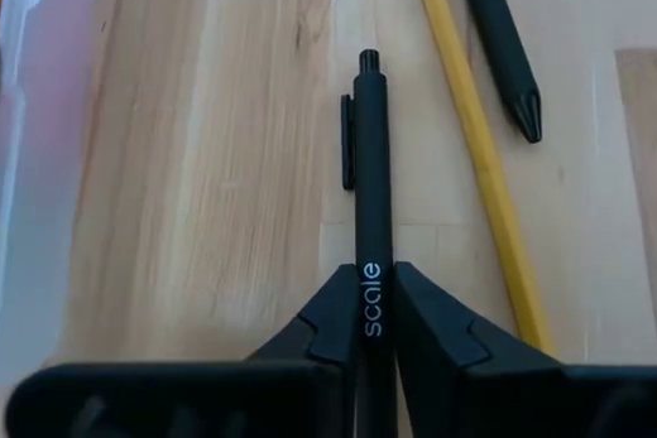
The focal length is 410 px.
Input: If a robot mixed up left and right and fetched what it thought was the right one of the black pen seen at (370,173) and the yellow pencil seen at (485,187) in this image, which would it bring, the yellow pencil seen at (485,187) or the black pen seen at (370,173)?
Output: the black pen
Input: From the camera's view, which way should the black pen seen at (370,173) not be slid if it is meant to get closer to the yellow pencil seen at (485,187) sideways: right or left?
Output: left
